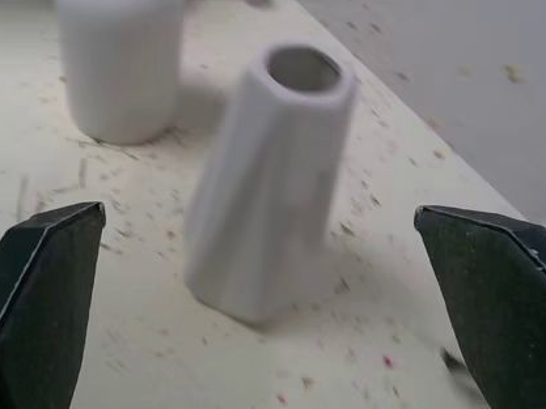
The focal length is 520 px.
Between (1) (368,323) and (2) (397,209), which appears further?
(2) (397,209)

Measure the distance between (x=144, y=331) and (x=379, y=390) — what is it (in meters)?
0.123

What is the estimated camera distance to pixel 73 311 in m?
0.084

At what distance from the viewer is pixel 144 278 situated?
28.3 centimetres

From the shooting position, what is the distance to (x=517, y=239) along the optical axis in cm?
8.0

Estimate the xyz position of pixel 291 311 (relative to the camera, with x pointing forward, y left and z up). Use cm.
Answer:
(29.2, -1.0, -5.9)

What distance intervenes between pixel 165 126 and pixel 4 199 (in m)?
0.114

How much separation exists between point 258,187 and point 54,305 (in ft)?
0.452

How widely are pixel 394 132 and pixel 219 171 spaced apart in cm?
22.2

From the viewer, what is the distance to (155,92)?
0.311m

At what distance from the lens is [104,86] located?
0.972 ft

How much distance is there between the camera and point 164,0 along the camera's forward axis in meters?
0.271

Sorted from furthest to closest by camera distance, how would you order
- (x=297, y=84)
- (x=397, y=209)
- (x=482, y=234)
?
(x=397, y=209), (x=297, y=84), (x=482, y=234)

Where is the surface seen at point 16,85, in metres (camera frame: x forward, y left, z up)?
(0.349, 0.183, 0.085)

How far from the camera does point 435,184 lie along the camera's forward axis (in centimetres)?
37.9

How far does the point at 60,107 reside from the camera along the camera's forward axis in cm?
34.5

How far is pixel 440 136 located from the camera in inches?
16.33

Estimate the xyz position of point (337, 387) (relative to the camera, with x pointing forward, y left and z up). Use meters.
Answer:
(0.273, -0.032, -0.092)

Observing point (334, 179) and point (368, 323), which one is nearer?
point (334, 179)

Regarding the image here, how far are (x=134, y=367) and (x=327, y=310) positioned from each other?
0.110 meters

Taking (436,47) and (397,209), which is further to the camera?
(436,47)

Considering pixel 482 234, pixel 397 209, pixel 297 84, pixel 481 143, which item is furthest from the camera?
pixel 481 143

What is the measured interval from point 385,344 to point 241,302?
8.6cm
